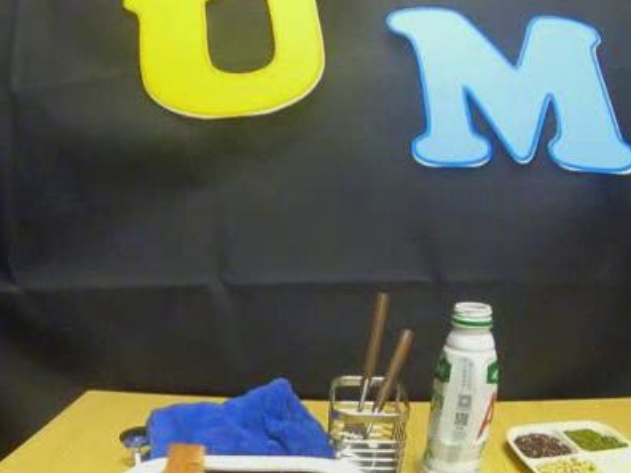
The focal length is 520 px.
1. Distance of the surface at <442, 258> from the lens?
74.3 cm.
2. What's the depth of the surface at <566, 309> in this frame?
74.4 cm.
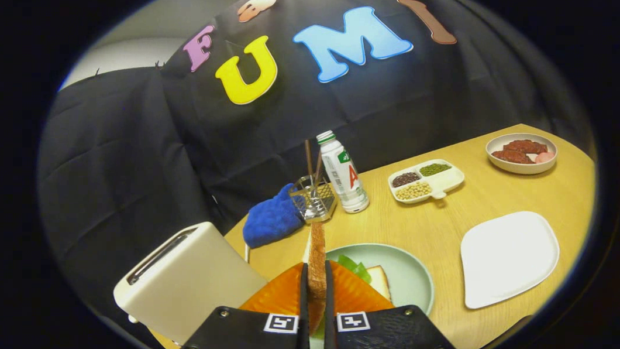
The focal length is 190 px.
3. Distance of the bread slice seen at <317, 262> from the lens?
12.9 cm.
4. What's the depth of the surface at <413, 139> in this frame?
56.9 cm.
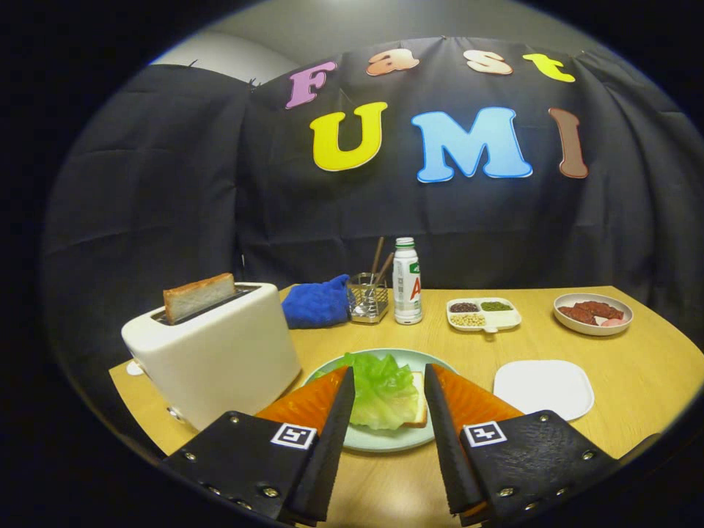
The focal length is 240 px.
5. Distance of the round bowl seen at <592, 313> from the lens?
31.8 cm.
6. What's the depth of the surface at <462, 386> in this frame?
10.0 cm.
